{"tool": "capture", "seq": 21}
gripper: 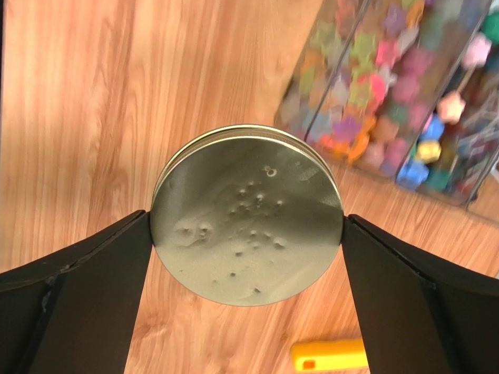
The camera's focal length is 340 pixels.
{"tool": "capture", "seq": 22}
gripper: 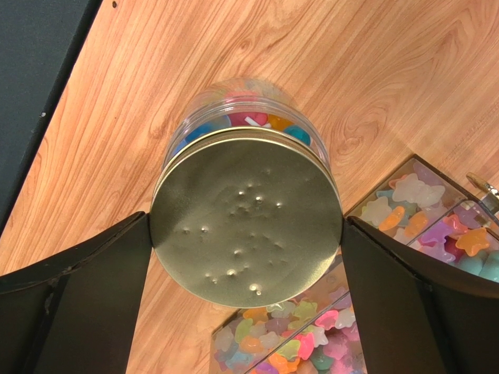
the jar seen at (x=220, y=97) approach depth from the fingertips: 6 cm.
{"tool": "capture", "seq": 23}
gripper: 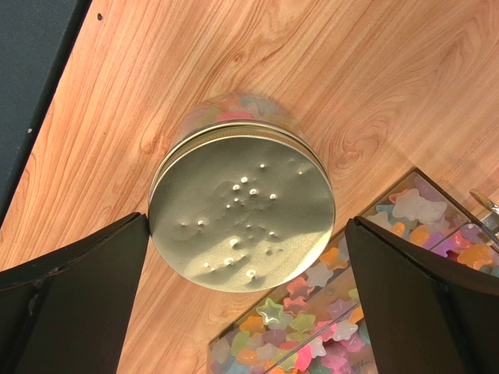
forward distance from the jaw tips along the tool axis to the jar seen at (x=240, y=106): 5 cm.
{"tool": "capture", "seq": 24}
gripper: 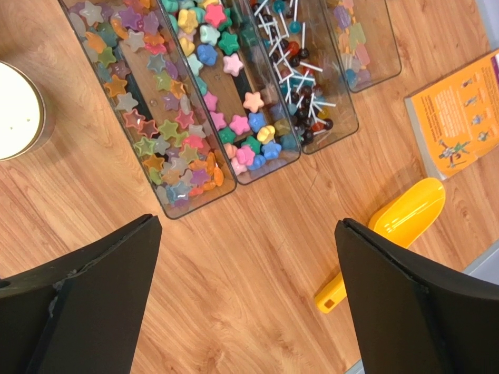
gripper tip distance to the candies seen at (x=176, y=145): 25 cm.
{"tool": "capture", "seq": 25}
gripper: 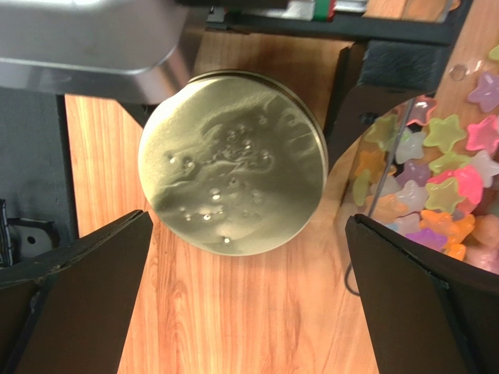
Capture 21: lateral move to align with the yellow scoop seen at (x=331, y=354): Right by 9 cm.
